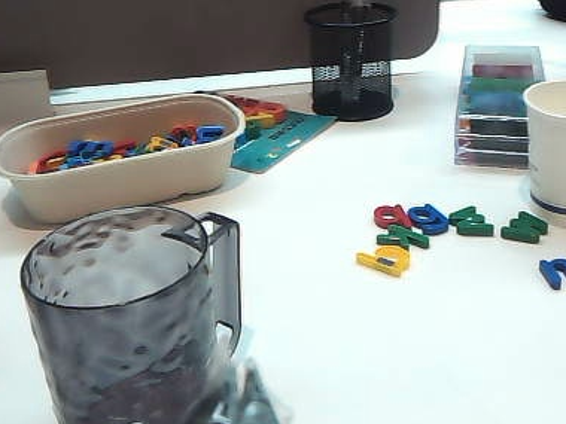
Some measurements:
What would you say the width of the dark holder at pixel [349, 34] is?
75 millimetres.
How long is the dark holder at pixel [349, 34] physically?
114 millimetres.
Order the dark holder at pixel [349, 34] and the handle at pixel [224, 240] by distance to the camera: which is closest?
The handle.
